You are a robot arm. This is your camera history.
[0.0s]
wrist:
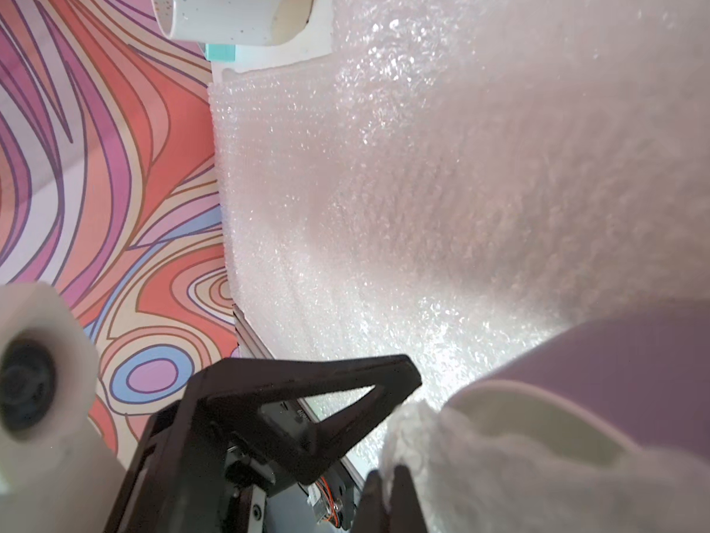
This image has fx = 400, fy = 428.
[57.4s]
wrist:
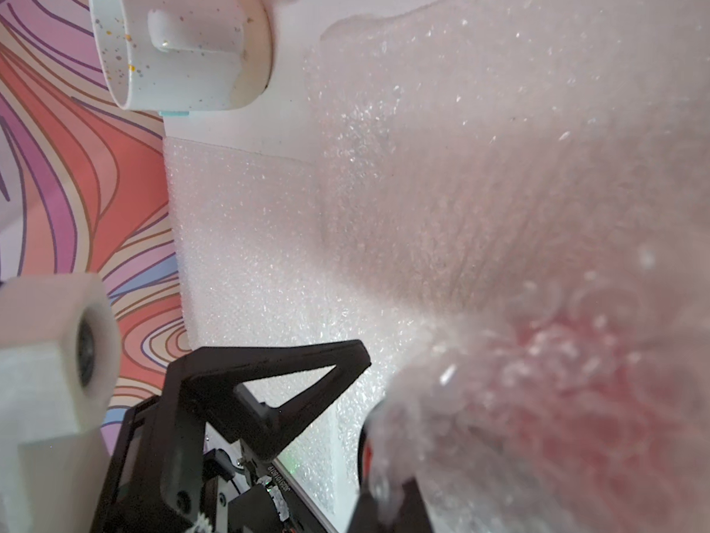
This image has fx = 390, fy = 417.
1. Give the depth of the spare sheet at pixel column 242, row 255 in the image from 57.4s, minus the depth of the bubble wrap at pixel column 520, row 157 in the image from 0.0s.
0.240 m
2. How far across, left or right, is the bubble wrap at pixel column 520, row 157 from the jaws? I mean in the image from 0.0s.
0.052 m to the right
